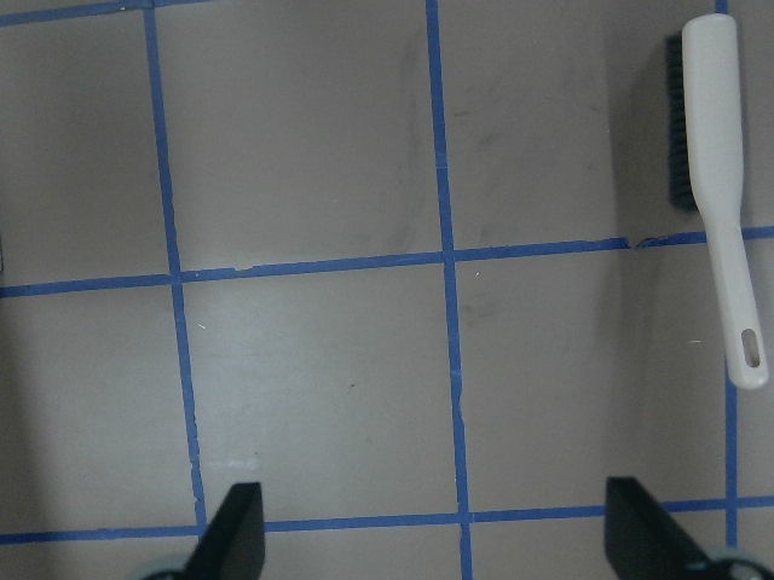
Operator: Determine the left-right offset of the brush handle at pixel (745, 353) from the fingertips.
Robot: 0.243 metres to the right
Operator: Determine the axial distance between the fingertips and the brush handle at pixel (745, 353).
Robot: 0.240 metres
